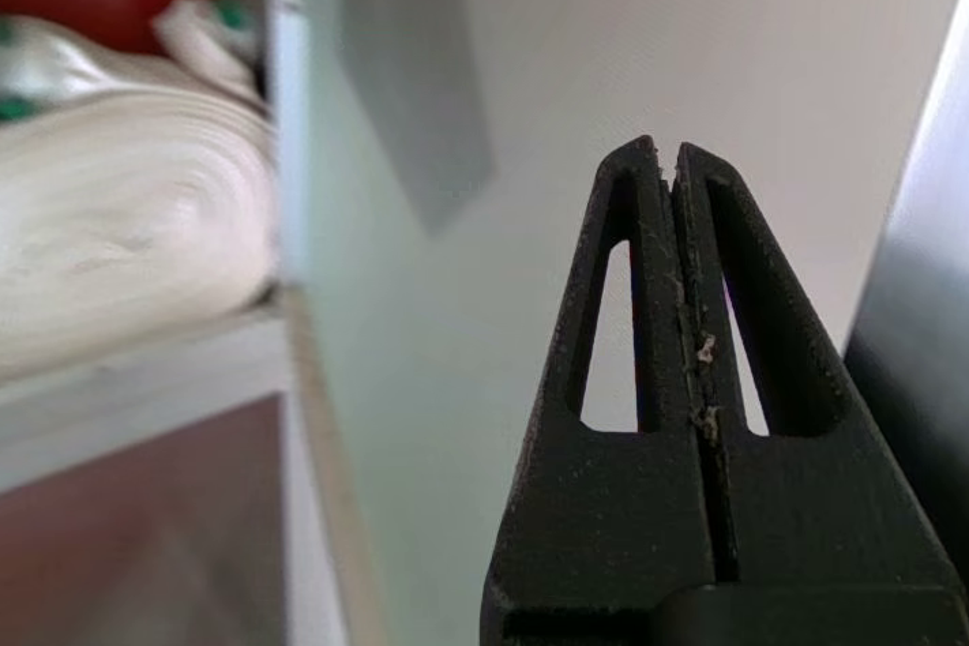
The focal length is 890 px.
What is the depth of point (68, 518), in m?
0.660
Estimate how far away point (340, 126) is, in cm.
63.8
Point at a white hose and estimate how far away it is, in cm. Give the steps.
Location: (59, 235)
Endpoints: (19, 65), (93, 356)
Span in the image = sqrt((93 - 19)^2 + (356 - 65)^2) = 300 px
Real span: about 21.7 cm
Depth = focal length * real span / span in the image = 890 * 21.7 / 300 = 64.4 cm
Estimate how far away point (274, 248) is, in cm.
71.2
